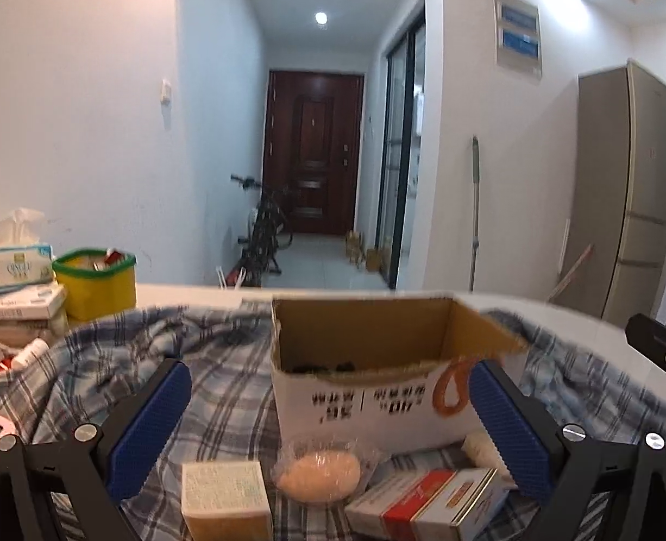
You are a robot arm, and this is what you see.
The wrapped round bun located at [320, 476]: less than 40 centimeters from camera?
yes
Is the camera closer to the yellow bin located at [95, 283] than to the red-and-white carton located at [432, 503]?
no
Give the depth of point [246, 127] relative to the camera. [cm] A rough figure will do.
288 centimeters
With the yellow-green small box located at [226, 503] as zero, what's the depth of point [504, 104]? [cm] A rough figure will do.
130 centimeters
farther from camera: point [359, 125] or point [497, 105]?
point [359, 125]
